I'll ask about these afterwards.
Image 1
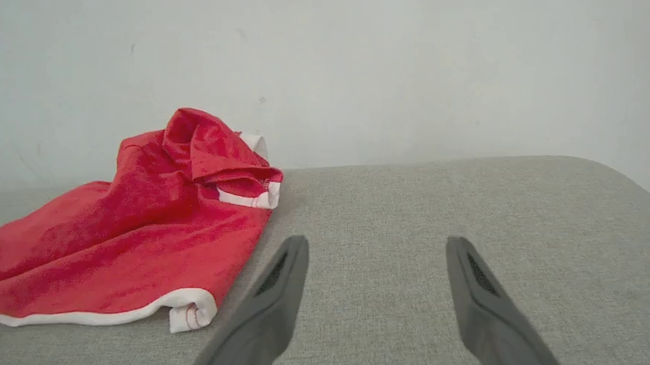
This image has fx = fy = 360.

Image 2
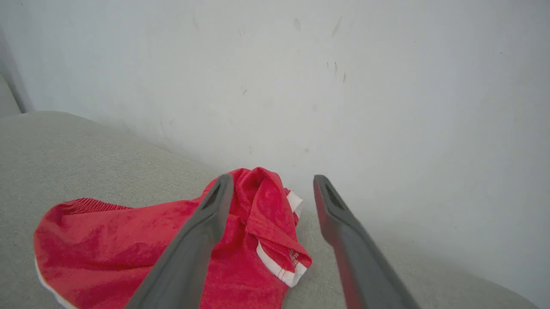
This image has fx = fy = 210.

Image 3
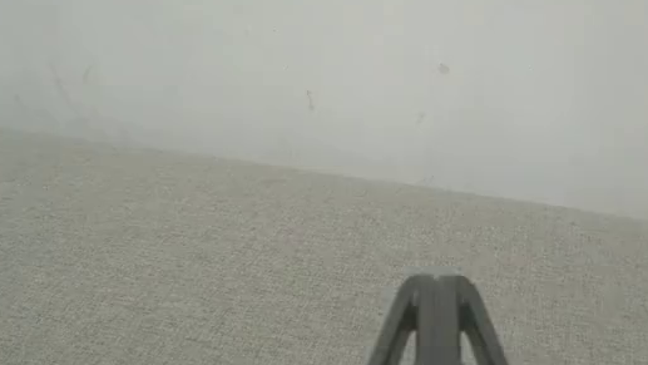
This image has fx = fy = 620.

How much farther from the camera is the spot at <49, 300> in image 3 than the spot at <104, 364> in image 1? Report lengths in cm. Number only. 12.5
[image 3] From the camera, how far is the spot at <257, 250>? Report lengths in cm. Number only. 37.2
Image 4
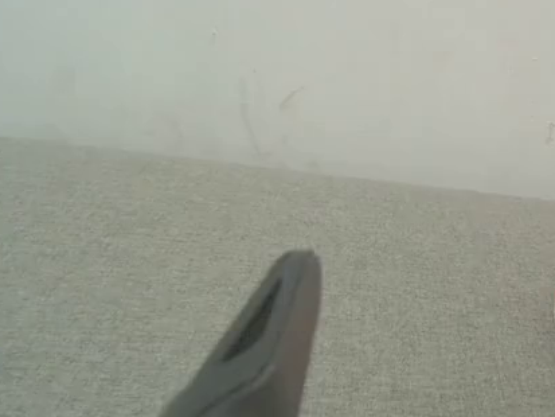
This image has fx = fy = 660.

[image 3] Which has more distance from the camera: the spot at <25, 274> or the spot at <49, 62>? spot at <49, 62>
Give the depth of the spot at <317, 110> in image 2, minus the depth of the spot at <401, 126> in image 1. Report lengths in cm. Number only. -16.1
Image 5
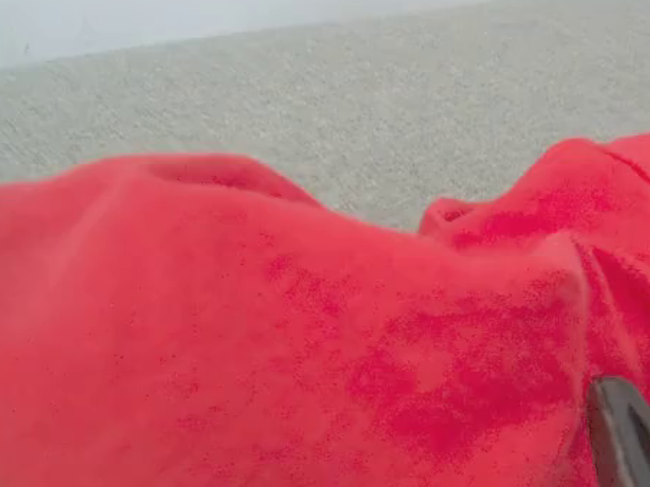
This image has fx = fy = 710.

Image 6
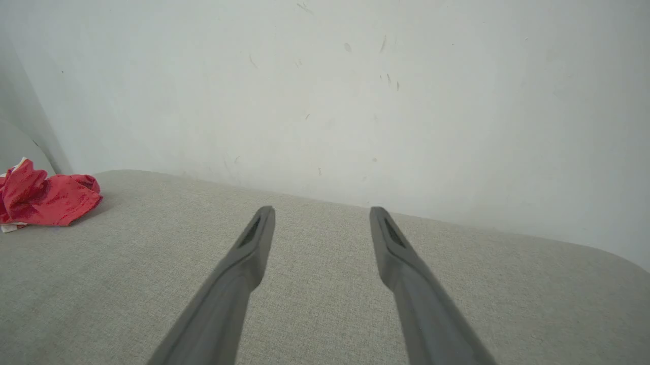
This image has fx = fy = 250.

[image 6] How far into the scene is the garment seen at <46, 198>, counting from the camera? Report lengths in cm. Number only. 37.2
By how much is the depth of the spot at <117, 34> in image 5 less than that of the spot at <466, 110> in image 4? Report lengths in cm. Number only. 8.2
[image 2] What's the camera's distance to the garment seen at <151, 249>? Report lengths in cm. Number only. 18.9
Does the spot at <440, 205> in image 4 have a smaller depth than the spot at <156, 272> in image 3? no
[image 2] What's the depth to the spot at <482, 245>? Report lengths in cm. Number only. 36.4
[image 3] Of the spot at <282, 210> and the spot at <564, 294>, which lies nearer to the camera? spot at <564, 294>
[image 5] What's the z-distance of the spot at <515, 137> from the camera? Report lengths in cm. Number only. 30.7
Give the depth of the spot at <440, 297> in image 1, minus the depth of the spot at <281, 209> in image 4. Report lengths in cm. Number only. -16.0
